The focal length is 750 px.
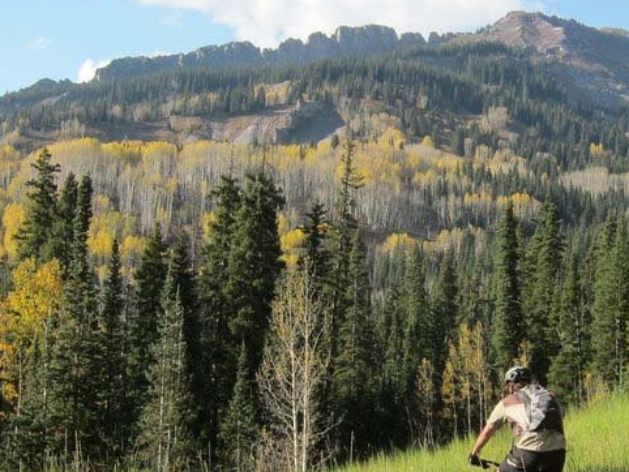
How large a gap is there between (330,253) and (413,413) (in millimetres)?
22739

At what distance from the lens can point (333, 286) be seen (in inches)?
1849

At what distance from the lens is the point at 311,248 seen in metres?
46.4

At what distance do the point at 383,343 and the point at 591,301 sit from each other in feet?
71.6

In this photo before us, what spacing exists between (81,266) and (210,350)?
852 cm

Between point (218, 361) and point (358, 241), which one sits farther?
point (358, 241)

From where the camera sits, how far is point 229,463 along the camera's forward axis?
37.0 meters

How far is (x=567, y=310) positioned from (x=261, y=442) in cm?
4455

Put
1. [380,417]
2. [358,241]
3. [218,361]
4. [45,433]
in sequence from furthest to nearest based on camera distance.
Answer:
1. [358,241]
2. [380,417]
3. [218,361]
4. [45,433]

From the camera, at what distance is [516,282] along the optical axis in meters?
57.4

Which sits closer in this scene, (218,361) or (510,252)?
(218,361)

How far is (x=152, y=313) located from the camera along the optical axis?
46.7 metres

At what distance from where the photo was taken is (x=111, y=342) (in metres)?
42.4

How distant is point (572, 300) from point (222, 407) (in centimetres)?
3539

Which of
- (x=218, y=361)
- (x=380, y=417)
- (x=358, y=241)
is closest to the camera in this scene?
(x=218, y=361)

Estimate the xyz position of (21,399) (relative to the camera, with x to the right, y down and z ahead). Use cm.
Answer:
(-1626, 938, 4509)

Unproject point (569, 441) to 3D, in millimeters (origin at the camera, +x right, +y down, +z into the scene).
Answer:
(4762, 3850, 13378)

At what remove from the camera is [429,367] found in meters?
64.8

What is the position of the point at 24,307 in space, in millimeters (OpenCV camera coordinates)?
(-17844, 4617, 50376)

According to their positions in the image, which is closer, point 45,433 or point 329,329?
point 45,433

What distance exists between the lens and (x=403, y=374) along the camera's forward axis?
70.5 metres

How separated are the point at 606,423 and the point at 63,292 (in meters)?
38.1

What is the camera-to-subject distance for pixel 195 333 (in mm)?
44207
